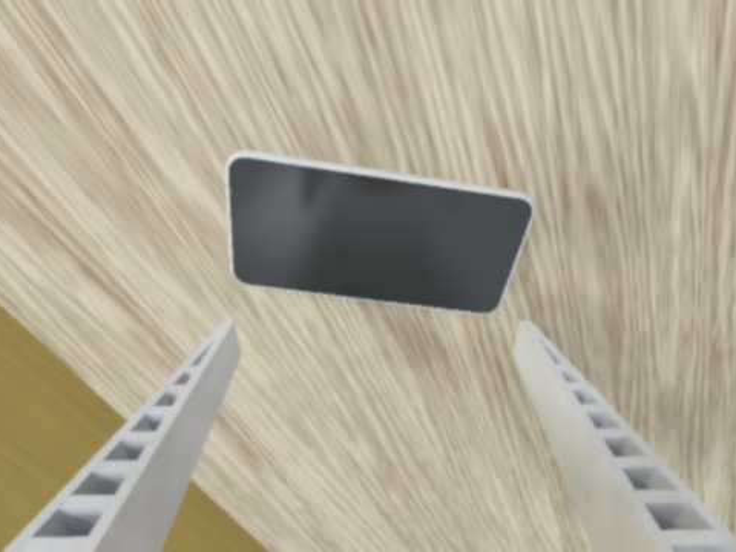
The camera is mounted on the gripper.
1. Checking: how far is point (341,117) from my camera right now? Report lengths in centimeters. Leave out the unit.
18.7
2. Checking: how far is point (443,390) from my camera right now? Report lengths in centimeters. Leave out the unit.
27.8
3. Checking: how far is the phone at (371,233) from my camera right now? Report lengths in centimeters. Leave out the unit.
20.9
